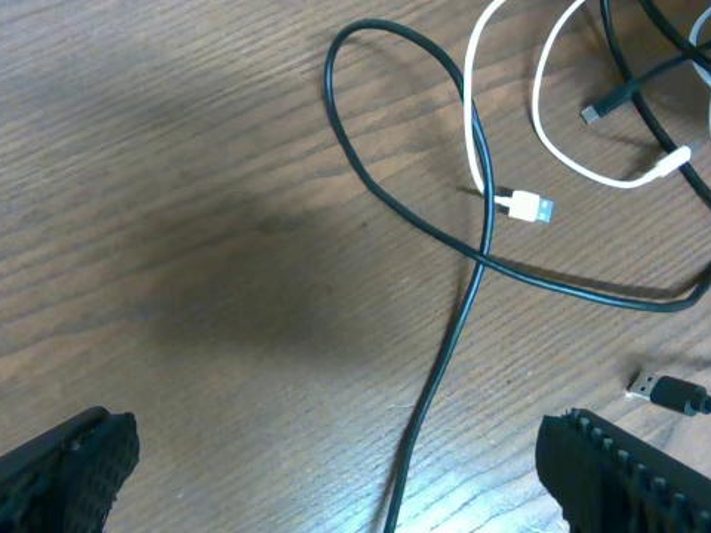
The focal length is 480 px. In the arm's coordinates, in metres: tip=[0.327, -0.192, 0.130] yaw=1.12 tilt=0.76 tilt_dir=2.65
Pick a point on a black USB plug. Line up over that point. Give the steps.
Black USB plug: pixel (671, 393)
Going straight down, the gripper lands at: (327, 425)
Error right in the image ≈ 0.155 m
Error up in the image ≈ 0.014 m
Image right, in the arm's axes = (cos(yaw), sin(yaw)) = (cos(1.12), sin(1.12)) = (0.436, 0.900)
Image up, in the arm's axes = (-sin(yaw), cos(yaw)) = (-0.900, 0.436)
Move = error right × image right + error up × image up = 0.155 × (0.436, 0.900) + 0.014 × (-0.900, 0.436) = (0.055, 0.146) m
Target = tip + move = (0.327, -0.192) + (0.055, 0.146) = (0.382, -0.046) m
Length of the move = √(0.055² + 0.146²) = 0.156 m
Already lined up (within 0.02 m)? 0.156 ≥ 0.02, so no
